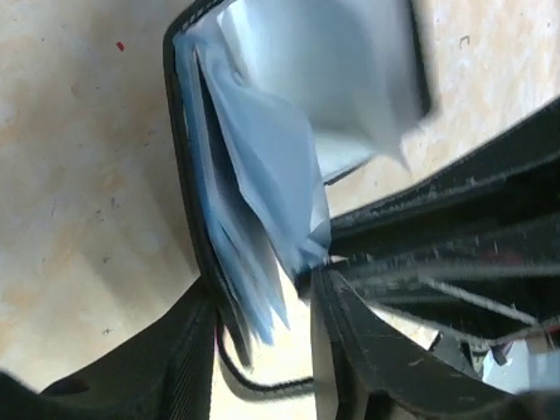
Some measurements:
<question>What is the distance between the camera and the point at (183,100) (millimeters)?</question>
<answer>150 mm</answer>
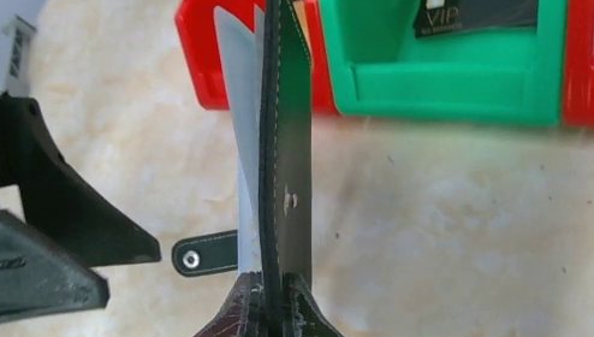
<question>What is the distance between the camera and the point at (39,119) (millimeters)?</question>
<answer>297 mm</answer>
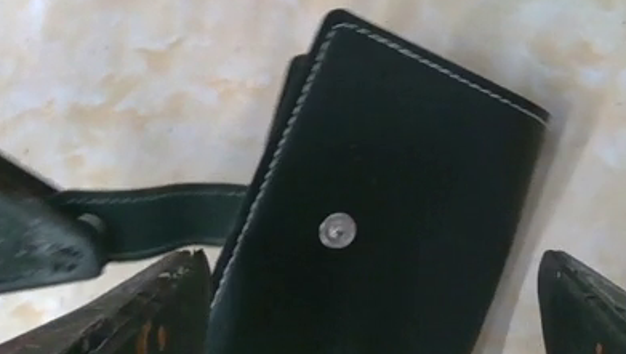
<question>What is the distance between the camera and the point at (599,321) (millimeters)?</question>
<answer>103 mm</answer>
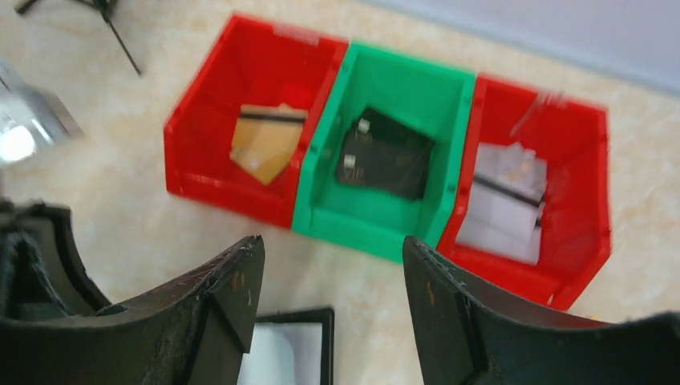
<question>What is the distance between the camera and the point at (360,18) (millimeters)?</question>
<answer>446 mm</answer>
